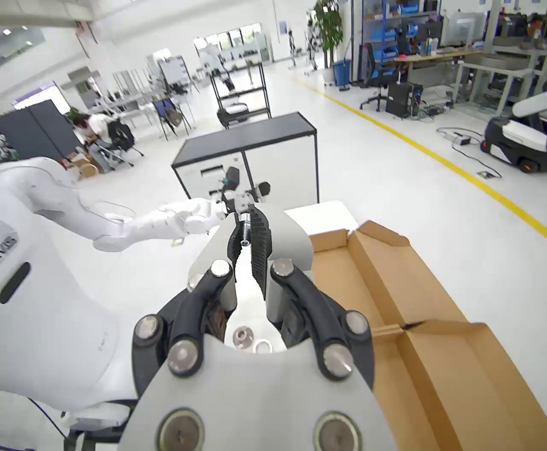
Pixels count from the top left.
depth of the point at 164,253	1.83 m
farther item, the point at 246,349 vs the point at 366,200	The point at 366,200
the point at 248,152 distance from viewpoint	1.00 m
